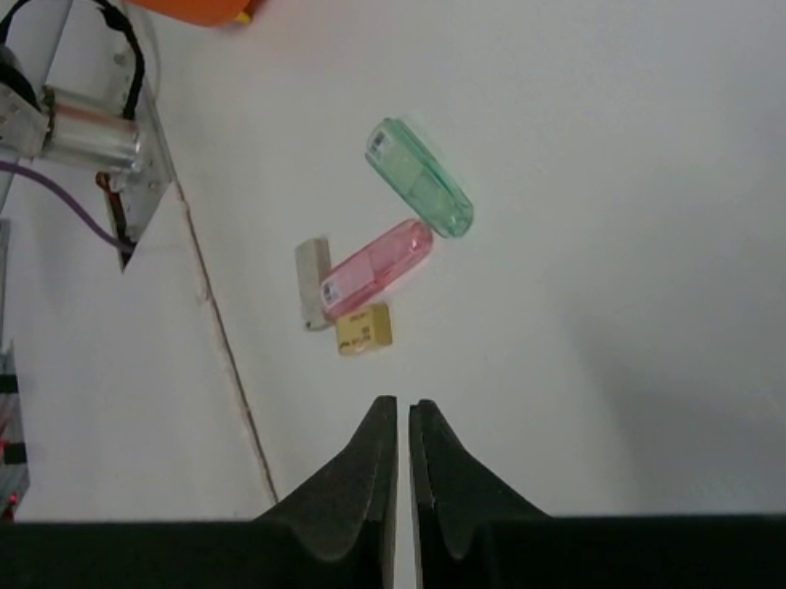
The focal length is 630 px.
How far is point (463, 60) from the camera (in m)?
0.313
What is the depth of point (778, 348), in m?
0.207
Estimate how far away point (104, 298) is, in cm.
65.3
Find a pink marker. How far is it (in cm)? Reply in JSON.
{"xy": [364, 276], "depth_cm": 34.3}
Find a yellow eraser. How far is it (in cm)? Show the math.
Pixel: (364, 332)
Edge pixels: (358, 311), (369, 350)
Span in the image = √((369 - 358)² + (350 - 311)²) = 41 px
Real span ≈ 2.2 cm
Distance = focal length × real span / span in the image = 630 × 2.2 / 41 = 33.8 cm
